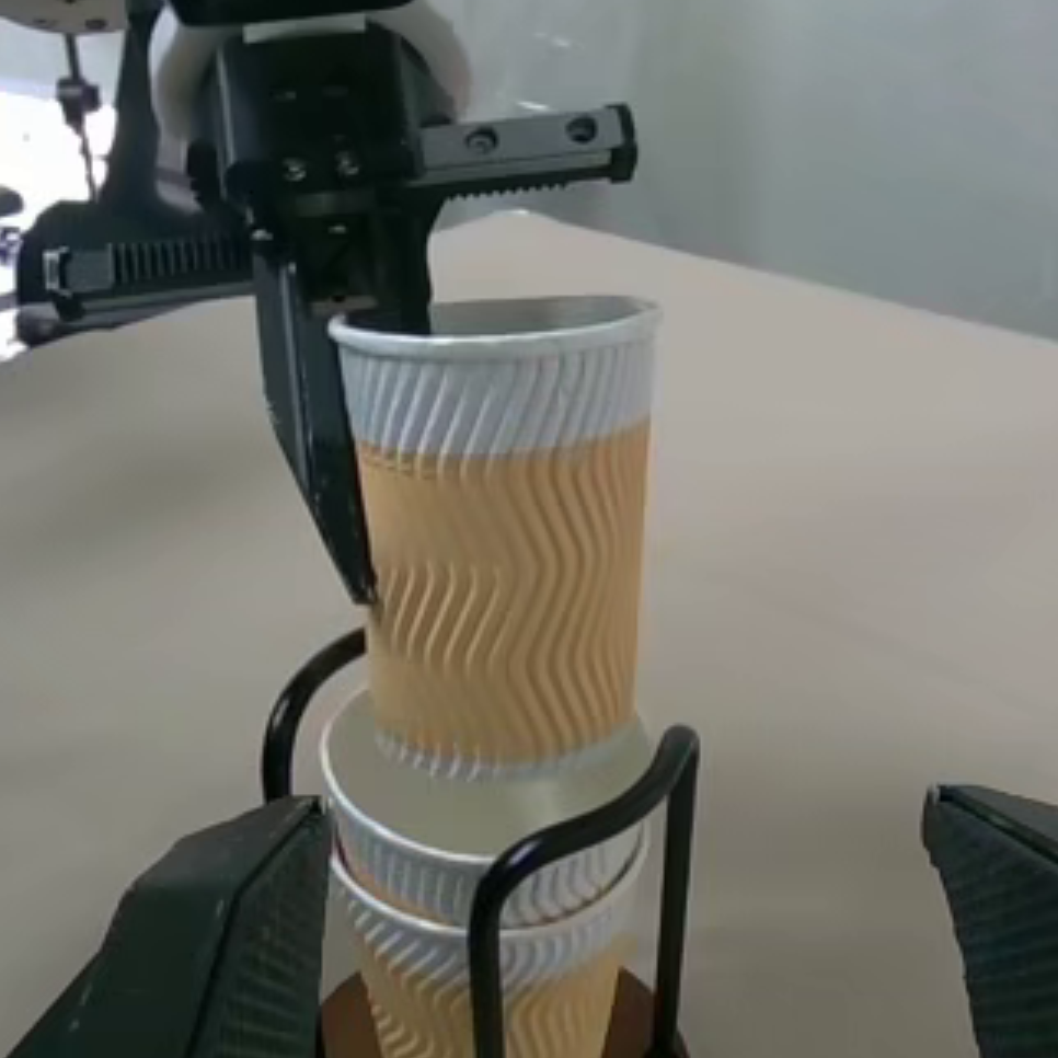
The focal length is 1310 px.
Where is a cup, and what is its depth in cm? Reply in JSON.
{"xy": [501, 425], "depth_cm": 21.7}
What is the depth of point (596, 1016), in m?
0.294
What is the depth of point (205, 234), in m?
0.284
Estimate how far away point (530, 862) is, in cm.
24.2
